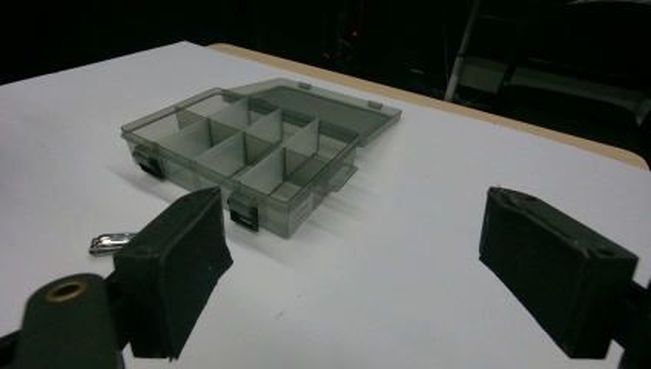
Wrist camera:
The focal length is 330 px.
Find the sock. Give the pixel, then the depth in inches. Sock not found
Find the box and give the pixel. 221,152
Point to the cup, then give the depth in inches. Not in this picture
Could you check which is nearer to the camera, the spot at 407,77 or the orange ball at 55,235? Not in the image
